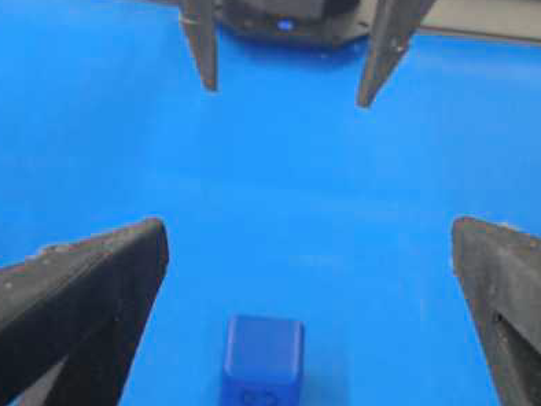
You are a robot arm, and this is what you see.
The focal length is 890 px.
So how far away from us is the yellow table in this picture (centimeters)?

not in the image

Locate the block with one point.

(262, 365)

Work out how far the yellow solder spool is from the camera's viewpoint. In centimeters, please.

not in the image

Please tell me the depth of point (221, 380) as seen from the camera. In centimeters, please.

44.5

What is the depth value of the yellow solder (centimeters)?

not visible

